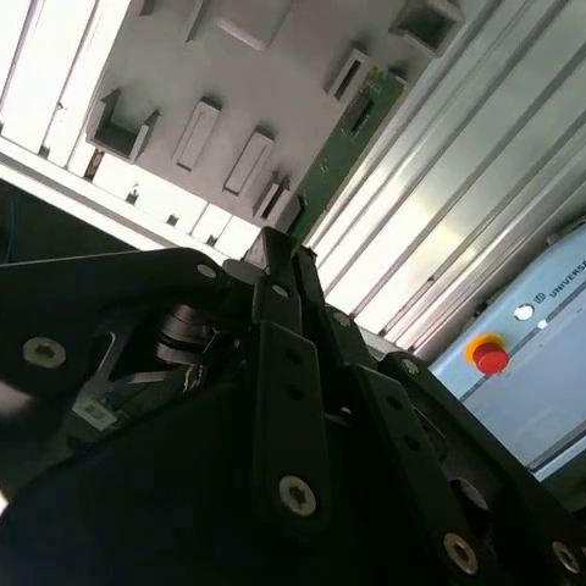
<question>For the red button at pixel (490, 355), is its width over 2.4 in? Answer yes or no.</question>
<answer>no</answer>
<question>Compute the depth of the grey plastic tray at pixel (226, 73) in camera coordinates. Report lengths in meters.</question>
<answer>0.359 m</answer>
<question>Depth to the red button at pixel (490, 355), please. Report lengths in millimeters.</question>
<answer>433 mm</answer>
